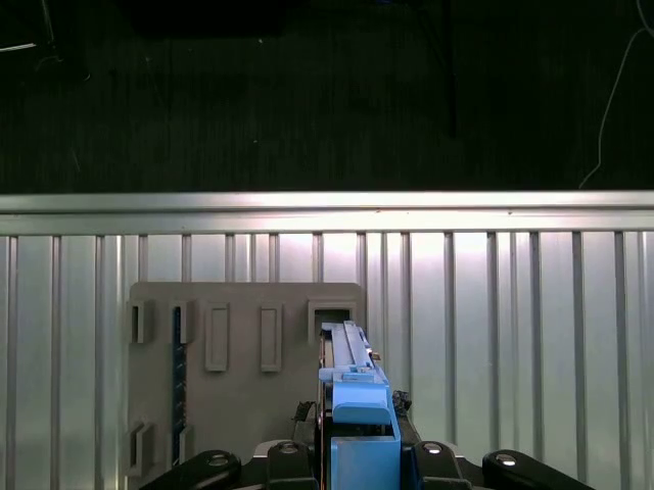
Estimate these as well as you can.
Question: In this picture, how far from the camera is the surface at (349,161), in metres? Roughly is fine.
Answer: 1.17 m

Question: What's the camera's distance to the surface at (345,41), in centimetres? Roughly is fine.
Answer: 119 cm

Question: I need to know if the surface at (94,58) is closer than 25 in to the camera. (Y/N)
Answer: N

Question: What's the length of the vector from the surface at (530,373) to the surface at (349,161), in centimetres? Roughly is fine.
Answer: 89 cm

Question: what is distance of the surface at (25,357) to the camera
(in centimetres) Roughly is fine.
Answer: 36 cm

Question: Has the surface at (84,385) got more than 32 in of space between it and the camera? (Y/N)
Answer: N

